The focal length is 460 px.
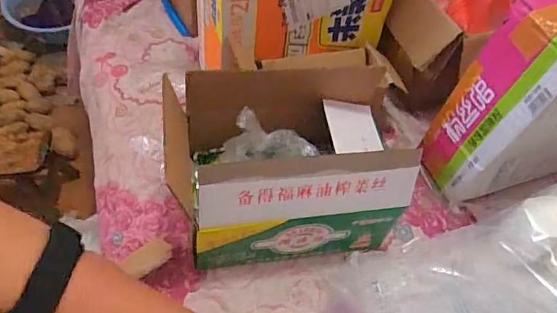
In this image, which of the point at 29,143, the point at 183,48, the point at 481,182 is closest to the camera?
the point at 481,182

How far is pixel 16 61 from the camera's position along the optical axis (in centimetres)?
162.7

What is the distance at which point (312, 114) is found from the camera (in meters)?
0.83

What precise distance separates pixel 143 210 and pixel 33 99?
950 millimetres

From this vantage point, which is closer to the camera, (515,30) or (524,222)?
(515,30)

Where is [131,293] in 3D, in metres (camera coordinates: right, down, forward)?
(-0.102, 0.095, 0.322)

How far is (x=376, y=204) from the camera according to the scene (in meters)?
0.71

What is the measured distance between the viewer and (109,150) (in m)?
0.92

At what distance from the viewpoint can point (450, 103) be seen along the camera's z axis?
32.76 inches

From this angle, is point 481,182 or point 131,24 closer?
point 481,182

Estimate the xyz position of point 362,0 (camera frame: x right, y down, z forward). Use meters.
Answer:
(0.162, -0.301, 0.894)

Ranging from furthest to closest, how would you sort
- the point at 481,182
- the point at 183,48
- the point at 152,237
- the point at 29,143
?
the point at 29,143
the point at 183,48
the point at 481,182
the point at 152,237

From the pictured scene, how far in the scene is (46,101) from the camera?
1539 mm

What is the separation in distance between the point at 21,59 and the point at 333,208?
140.8 centimetres

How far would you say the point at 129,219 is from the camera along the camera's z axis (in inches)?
32.75

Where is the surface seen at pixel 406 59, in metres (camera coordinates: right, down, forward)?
(0.266, -0.202, 0.968)

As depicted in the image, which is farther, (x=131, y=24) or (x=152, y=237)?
(x=131, y=24)

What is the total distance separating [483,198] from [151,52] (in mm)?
788

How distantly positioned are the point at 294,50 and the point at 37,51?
1138mm

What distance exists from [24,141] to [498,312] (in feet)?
3.80

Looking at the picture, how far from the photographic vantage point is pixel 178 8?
1.10 m

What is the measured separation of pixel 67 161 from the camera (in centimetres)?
145.3

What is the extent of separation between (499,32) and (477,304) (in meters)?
0.46
